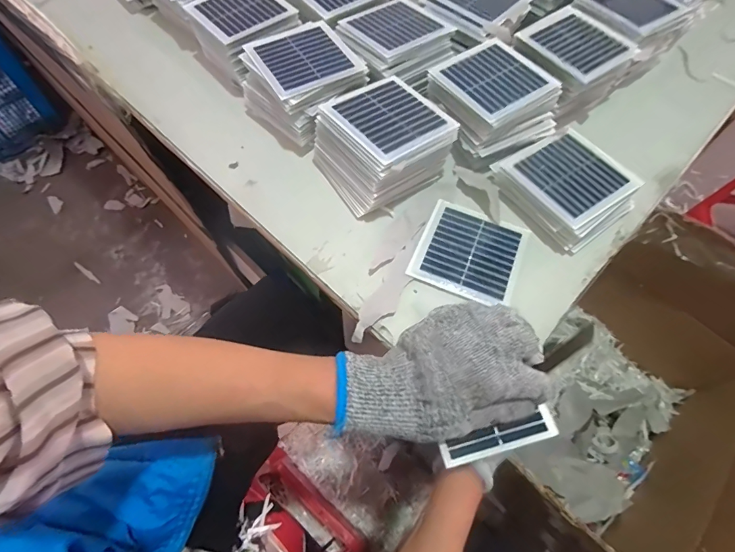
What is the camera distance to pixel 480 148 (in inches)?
15.78

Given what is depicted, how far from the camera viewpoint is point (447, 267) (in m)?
0.370

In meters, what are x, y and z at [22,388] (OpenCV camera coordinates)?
(-0.179, 0.059, 0.209)

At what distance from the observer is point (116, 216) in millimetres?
1328

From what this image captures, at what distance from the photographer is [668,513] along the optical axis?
0.740 metres

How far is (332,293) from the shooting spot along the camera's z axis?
0.361 metres

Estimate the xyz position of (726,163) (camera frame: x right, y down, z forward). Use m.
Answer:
(1.302, -0.409, 1.455)

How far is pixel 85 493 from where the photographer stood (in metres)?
0.332

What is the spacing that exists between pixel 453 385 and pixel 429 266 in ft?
0.433

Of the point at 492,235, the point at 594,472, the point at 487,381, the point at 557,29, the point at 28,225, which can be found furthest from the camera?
the point at 28,225

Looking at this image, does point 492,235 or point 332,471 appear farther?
point 332,471

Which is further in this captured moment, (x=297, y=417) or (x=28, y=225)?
(x=28, y=225)

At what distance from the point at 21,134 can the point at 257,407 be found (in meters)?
1.845

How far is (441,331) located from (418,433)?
7.2 centimetres

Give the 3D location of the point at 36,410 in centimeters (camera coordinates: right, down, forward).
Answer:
(-17.3, 7.0, 21.0)

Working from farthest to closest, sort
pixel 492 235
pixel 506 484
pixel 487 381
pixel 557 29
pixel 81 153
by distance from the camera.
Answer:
pixel 81 153, pixel 506 484, pixel 557 29, pixel 492 235, pixel 487 381

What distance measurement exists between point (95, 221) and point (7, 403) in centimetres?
131.5

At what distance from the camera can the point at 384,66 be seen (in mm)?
415

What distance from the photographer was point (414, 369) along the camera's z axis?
0.282m

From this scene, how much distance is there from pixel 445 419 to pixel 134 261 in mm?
1262

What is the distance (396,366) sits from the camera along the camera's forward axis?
287mm

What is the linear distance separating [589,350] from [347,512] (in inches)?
26.85

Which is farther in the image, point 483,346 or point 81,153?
point 81,153
